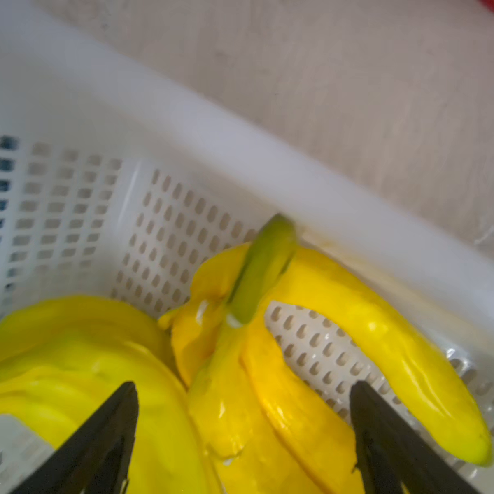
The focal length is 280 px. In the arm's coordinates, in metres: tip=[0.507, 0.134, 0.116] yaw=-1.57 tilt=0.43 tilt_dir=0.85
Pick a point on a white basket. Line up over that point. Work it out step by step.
White basket: at (66, 177)
Spot straight below the gripper: (294, 301)
Error right in the picture ≈ -0.133 m
Error up in the picture ≈ 0.074 m
Picture right, in the arm's axes = (cos(yaw), sin(yaw)) = (cos(-1.57), sin(-1.57)) = (0.001, -1.000)
Picture up, in the arm's axes = (-sin(yaw), cos(yaw)) = (1.000, 0.001)
Move = error right · picture right + error up · picture up = -0.133 · (0.001, -1.000) + 0.074 · (1.000, 0.001) = (0.074, 0.133) m
New position = tip + move = (0.507, 0.134) + (0.074, 0.133) = (0.581, 0.267) m
Distance to move = √(0.074² + 0.133²) = 0.152 m
Lined up before moving (within 0.02 m)? 0.152 ≥ 0.02, so no
